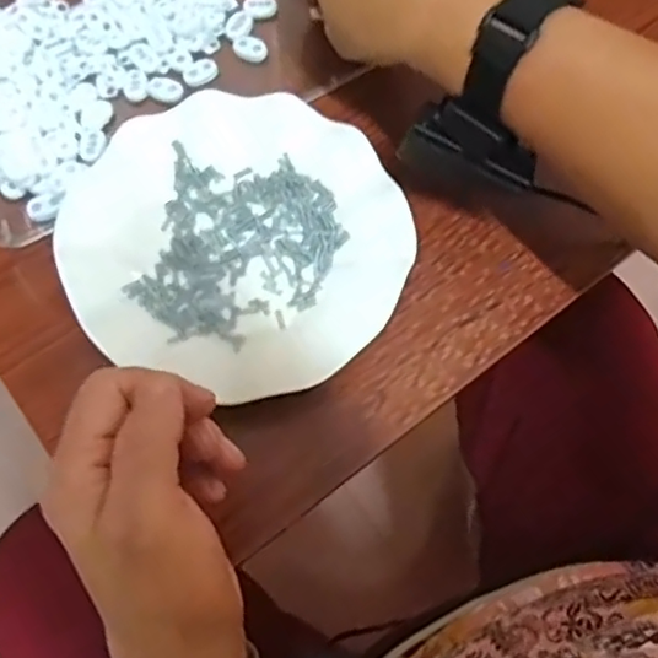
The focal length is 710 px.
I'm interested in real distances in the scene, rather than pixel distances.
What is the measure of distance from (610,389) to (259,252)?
251 mm

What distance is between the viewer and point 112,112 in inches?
17.05

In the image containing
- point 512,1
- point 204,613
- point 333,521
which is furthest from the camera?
point 333,521

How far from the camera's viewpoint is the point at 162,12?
45.2 centimetres

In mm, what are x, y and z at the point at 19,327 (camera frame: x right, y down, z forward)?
(-172, -1, 394)

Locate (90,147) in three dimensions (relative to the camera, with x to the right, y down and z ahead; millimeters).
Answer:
(-141, -107, 417)

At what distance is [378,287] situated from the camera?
382mm

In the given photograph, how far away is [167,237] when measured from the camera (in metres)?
0.403

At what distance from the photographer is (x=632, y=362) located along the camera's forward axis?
0.472m

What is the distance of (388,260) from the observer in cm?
38.6

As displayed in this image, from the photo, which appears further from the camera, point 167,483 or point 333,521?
point 333,521

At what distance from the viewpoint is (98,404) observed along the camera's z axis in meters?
0.258

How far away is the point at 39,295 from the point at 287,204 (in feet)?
0.497

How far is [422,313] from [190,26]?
23.6 centimetres

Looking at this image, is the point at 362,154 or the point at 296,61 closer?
the point at 362,154

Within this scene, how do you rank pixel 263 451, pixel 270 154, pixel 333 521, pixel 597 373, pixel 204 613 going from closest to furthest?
pixel 204 613, pixel 263 451, pixel 270 154, pixel 597 373, pixel 333 521

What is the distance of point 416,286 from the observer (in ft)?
1.366

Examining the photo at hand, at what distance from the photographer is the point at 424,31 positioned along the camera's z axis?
35.4cm

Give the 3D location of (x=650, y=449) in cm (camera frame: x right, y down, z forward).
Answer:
(21.0, 7.9, 46.1)

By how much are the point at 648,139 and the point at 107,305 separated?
27.0 centimetres

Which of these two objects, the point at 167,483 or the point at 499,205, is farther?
the point at 499,205

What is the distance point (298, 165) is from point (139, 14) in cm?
15.3

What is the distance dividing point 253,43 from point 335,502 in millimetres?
604
